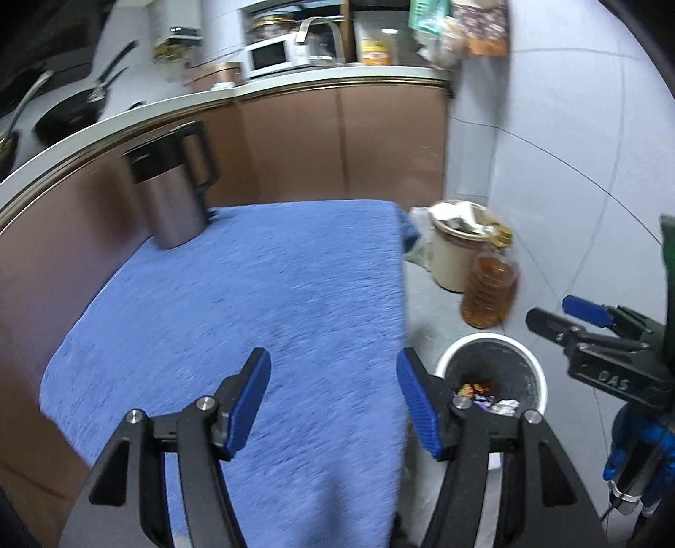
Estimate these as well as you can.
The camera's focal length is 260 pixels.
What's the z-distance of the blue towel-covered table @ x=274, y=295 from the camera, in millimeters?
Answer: 332 millimeters
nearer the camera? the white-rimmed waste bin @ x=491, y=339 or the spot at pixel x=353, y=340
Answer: The spot at pixel x=353, y=340
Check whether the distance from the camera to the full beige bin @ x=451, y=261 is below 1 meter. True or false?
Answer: True
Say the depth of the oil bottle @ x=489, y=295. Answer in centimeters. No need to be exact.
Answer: 69 centimeters
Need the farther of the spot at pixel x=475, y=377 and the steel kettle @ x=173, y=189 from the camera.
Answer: The spot at pixel x=475, y=377
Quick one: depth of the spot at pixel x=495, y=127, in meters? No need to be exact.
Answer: 0.67 meters
